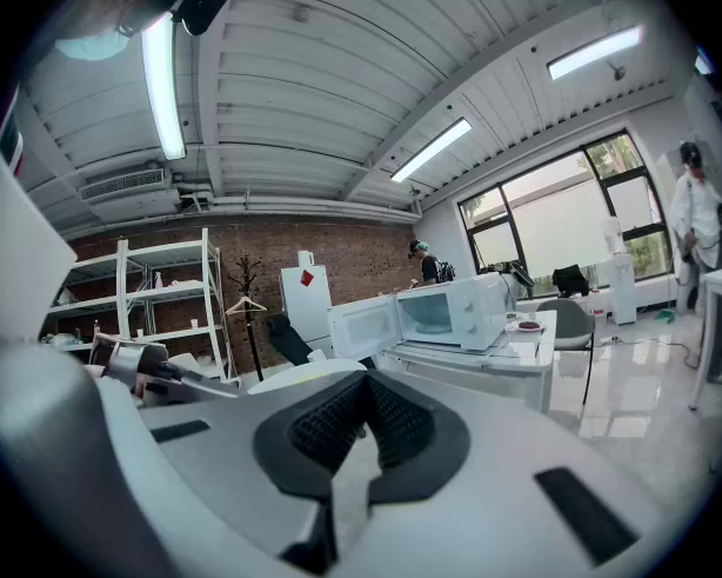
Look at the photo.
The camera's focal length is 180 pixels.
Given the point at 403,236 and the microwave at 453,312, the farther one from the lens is the point at 403,236.
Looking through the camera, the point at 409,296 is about 0.77 metres away.
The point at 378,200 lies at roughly 3.19 metres from the camera.
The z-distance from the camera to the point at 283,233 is 2.42 metres.
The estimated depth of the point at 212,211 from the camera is 1.72 metres.
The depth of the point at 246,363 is 1.94 metres.
